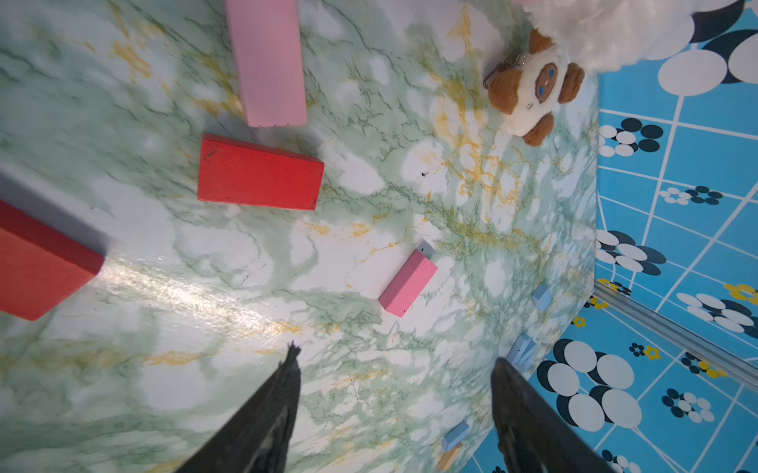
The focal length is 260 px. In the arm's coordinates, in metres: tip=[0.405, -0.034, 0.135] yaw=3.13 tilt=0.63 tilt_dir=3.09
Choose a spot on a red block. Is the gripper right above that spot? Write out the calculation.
Red block: at (248, 174)
Going straight down, the gripper lands at: (288, 229)
Gap right in the image ≈ -0.018 m
Gap up in the image ≈ 0.045 m
Image right, in the arm's axes = (cos(yaw), sin(yaw)) = (cos(3.13), sin(3.13)) = (-1.000, 0.012)
Image up, in the arm's axes = (-sin(yaw), cos(yaw)) = (-0.012, -1.000)
Move = gap right × image right + gap up × image up = -0.018 × (-1.000, 0.012) + 0.045 × (-0.012, -1.000) = (0.017, -0.045) m
Target = tip + move = (0.405, -0.034) + (0.017, -0.045) = (0.422, -0.079) m
Length of the move = √(0.017² + (-0.045)²) = 0.048 m
Lined up (within 0.02 m)? 0.048 ≥ 0.02, so no
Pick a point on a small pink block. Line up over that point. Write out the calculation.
Small pink block: at (409, 283)
Going straight down, the gripper lands at: (288, 229)
Gap right in the image ≈ 0.099 m
Gap up in the image ≈ -0.084 m
Image right, in the arm's axes = (cos(yaw), sin(yaw)) = (cos(3.13), sin(3.13)) = (-1.000, 0.012)
Image up, in the arm's axes = (-sin(yaw), cos(yaw)) = (-0.012, -1.000)
Move = gap right × image right + gap up × image up = 0.099 × (-1.000, 0.012) + (-0.084) × (-0.012, -1.000) = (-0.098, 0.085) m
Target = tip + move = (0.405, -0.034) + (-0.098, 0.085) = (0.307, 0.051) m
Length of the move = √((-0.098)² + 0.085²) = 0.130 m
Lined up before moving (within 0.02 m)? 0.130 ≥ 0.02, so no
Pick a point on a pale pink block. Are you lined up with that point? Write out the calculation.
Pale pink block: at (264, 23)
Going straight down, the gripper lands at: (288, 229)
Gap right in the image ≈ 0.004 m
Gap up in the image ≈ 0.108 m
Image right, in the arm's axes = (cos(yaw), sin(yaw)) = (cos(3.13), sin(3.13)) = (-1.000, 0.012)
Image up, in the arm's axes = (-sin(yaw), cos(yaw)) = (-0.012, -1.000)
Move = gap right × image right + gap up × image up = 0.004 × (-1.000, 0.012) + 0.108 × (-0.012, -1.000) = (-0.005, -0.108) m
Target = tip + move = (0.405, -0.034) + (-0.005, -0.108) = (0.400, -0.142) m
Length of the move = √((-0.005)² + (-0.108)²) = 0.108 m
Lined up (within 0.02 m)? 0.108 ≥ 0.02, so no
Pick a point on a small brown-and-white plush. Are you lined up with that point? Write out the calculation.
Small brown-and-white plush: at (541, 82)
Going straight down, the gripper lands at: (288, 229)
Gap right in the image ≈ 0.213 m
Gap up in the image ≈ 0.080 m
Image right, in the arm's axes = (cos(yaw), sin(yaw)) = (cos(3.13), sin(3.13)) = (-1.000, 0.012)
Image up, in the arm's axes = (-sin(yaw), cos(yaw)) = (-0.012, -1.000)
Move = gap right × image right + gap up × image up = 0.213 × (-1.000, 0.012) + 0.080 × (-0.012, -1.000) = (-0.214, -0.077) m
Target = tip + move = (0.405, -0.034) + (-0.214, -0.077) = (0.191, -0.111) m
Length of the move = √((-0.214)² + (-0.077)²) = 0.227 m
Lined up (within 0.02 m)? 0.227 ≥ 0.02, so no
